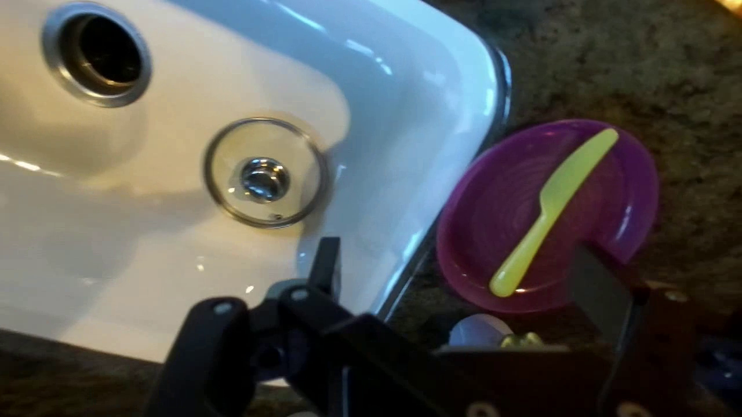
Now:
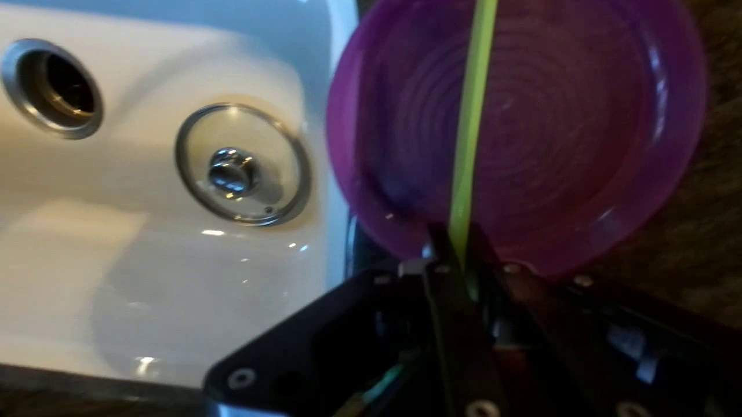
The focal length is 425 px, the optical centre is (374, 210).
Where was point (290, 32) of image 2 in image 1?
[357, 82]
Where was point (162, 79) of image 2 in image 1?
[224, 81]
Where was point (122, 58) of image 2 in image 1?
[192, 52]
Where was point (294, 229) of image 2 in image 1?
[291, 236]
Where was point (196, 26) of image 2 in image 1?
[278, 51]
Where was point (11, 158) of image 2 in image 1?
[12, 104]
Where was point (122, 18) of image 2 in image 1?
[209, 20]
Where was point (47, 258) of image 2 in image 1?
[32, 217]
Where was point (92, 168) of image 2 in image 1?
[107, 138]
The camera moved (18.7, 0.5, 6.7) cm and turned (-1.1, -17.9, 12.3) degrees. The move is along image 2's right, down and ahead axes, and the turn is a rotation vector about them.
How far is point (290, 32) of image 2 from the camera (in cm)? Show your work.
Same point in image 1: (357, 82)
Lens distortion: small
Corrected for the turn = (357, 82) rotated by (1.1, 17.9, -12.3) degrees = (463, 62)
Disparity in x = 463 - 290 = 173 px
Pixels from centre = 463 - 374 = 89 px
Depth = (focal length · move right - pixels from centre · move ahead) / disparity = (425 · 18.7 - 89 · 6.7) / 173 = (7947.5 - 596.3) / 173 = 7351.2 / 173 = 42.5 cm
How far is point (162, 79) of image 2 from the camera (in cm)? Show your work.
Same point in image 1: (224, 81)
Lens distortion: small
Corrected for the turn = (224, 81) rotated by (1.1, 17.9, -12.3) degrees = (338, 100)
Disparity in x = 338 - 162 = 176 px
Pixels from centre = 338 - 374 = -36 px
Depth = (focal length · move right - pixels from centre · move ahead) / disparity = (425 · 18.7 - (-36) · 6.7) / 176 = (7947.5 - (-241.2)) / 176 = 8188.7 / 176 = 46.5 cm
